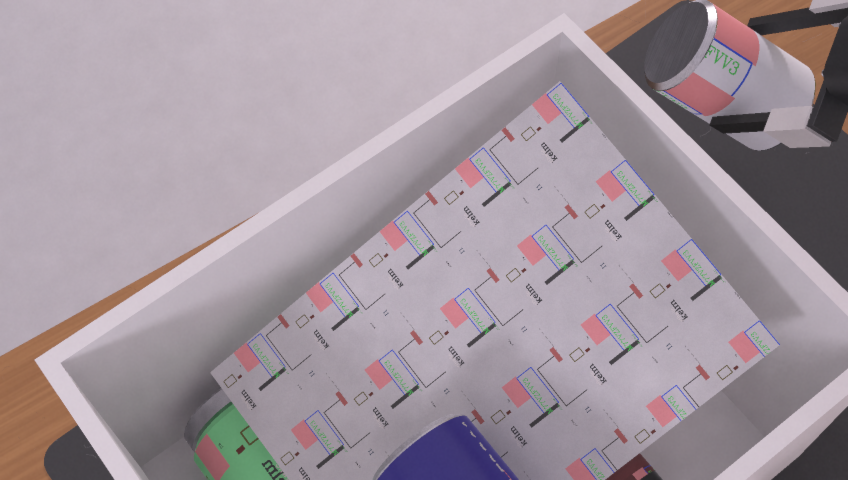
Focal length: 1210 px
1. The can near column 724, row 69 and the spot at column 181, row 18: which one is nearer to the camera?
can near column 724, row 69
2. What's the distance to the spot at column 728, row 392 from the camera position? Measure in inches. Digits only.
35.7
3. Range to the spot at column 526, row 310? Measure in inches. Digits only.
30.0
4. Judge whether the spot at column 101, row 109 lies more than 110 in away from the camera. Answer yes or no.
no
